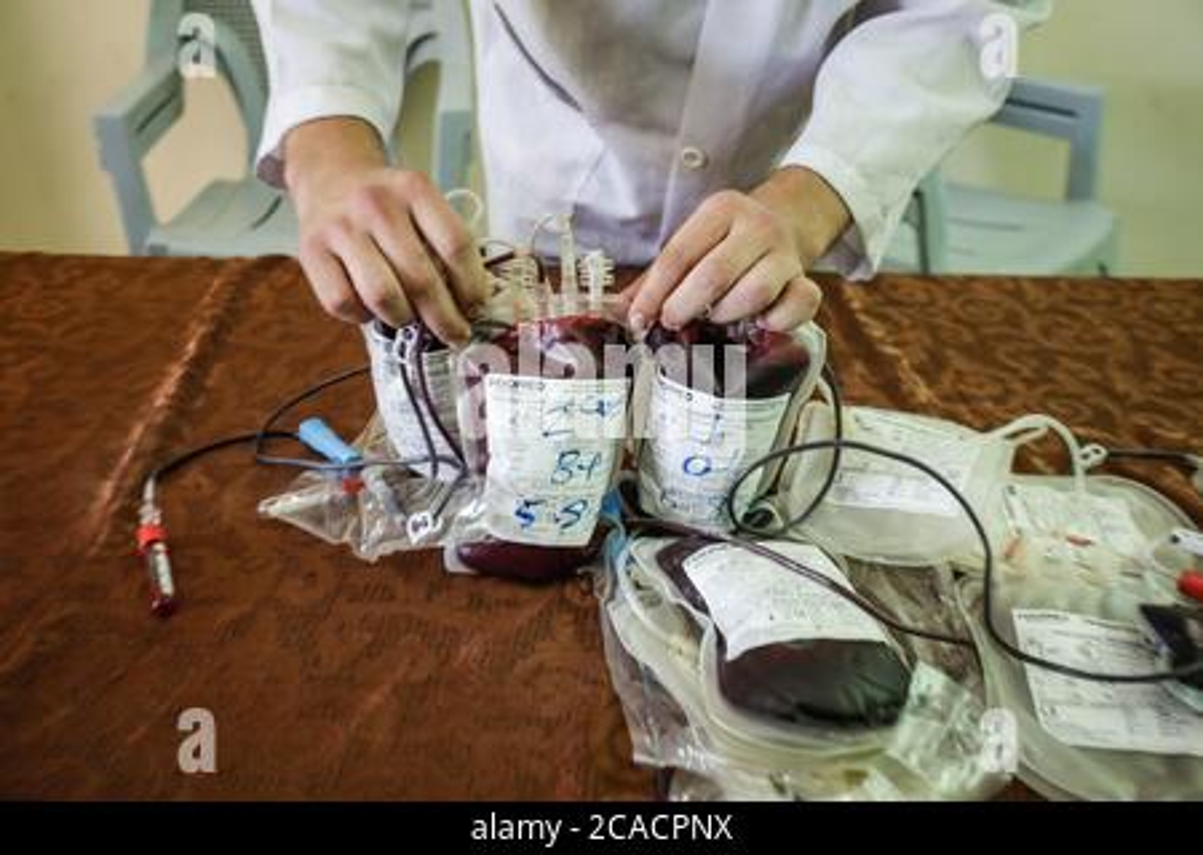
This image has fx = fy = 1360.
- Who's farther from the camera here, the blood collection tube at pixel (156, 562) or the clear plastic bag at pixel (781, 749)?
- The blood collection tube.
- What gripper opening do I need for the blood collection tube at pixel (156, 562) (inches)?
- 0.6 in.
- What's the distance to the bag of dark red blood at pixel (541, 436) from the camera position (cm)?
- 74.5 cm.
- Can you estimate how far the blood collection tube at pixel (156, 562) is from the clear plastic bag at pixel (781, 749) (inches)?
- 14.7 in.
